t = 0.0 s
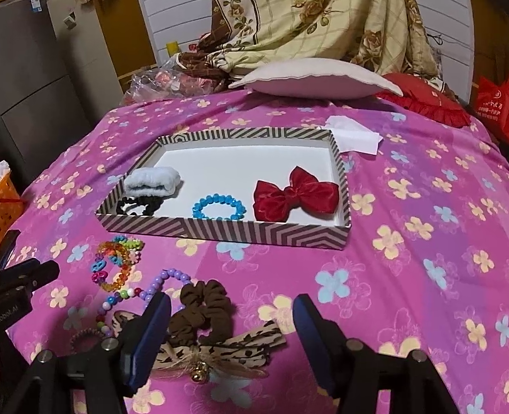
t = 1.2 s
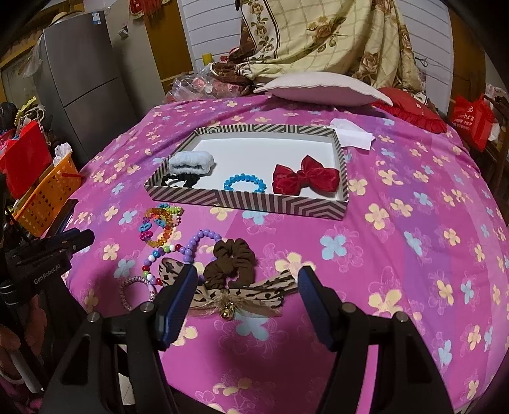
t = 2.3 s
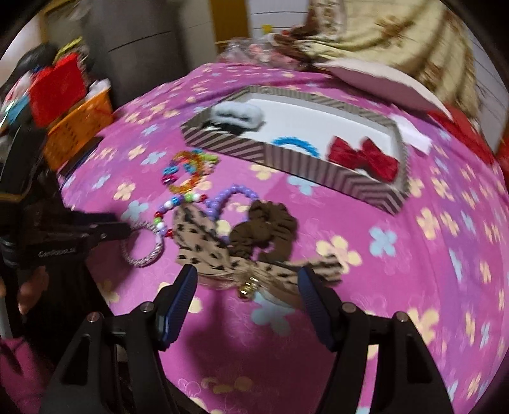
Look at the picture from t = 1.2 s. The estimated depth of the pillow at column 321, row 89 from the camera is 44.7 cm.
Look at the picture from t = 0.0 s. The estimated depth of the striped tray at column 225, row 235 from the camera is 25.7 cm.
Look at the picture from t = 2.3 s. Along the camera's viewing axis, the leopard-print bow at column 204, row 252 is 14.7 cm out.
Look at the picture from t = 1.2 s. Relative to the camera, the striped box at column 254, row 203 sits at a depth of 26.8 cm.
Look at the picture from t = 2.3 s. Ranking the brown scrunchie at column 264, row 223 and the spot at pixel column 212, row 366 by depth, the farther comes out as the brown scrunchie at column 264, row 223.
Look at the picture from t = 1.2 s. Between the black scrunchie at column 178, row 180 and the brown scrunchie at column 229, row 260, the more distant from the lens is the black scrunchie.
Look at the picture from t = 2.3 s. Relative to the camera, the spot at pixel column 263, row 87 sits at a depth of 36.3 cm.
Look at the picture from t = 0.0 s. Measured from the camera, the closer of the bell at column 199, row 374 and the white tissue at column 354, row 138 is the bell.
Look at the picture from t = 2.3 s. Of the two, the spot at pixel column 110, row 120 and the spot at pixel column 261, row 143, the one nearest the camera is the spot at pixel column 261, row 143.
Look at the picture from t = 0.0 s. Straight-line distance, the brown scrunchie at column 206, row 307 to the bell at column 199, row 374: 5.8 cm.
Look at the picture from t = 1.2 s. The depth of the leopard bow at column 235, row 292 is 18.9 cm.
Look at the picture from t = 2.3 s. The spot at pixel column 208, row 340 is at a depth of 13.3 cm.
